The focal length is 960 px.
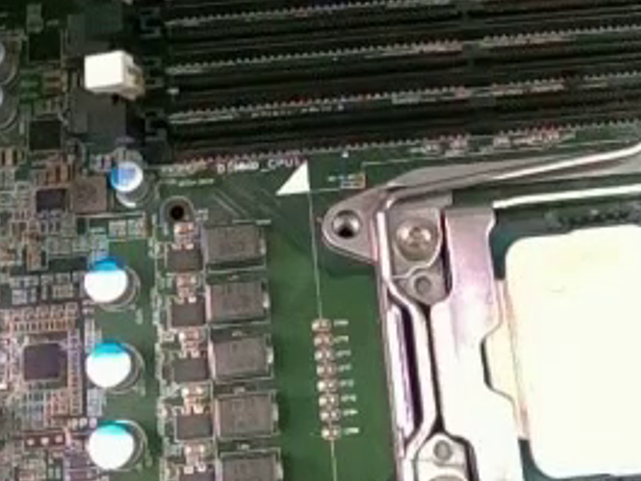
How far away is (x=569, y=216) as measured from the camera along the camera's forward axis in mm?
184

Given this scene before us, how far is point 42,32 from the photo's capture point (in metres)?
0.196

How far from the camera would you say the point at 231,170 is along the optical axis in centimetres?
18.9

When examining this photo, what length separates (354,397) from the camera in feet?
0.589

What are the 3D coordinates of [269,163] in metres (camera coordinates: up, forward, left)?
(0.015, 0.189, 0.010)

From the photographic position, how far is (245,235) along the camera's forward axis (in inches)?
7.11

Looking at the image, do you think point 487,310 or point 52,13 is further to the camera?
point 52,13

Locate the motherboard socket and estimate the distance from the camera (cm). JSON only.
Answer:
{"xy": [615, 332], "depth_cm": 17.4}

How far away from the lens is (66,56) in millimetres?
195

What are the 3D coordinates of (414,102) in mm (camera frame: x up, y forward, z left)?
(28, 190, -19)

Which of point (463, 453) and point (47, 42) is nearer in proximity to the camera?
point (463, 453)

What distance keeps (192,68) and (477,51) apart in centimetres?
5.7

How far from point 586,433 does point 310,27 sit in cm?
9.3

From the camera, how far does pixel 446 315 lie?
17.8 cm

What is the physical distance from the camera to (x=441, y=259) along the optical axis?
0.181 metres

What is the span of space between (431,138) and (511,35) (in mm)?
28

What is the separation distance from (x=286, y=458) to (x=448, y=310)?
40 millimetres
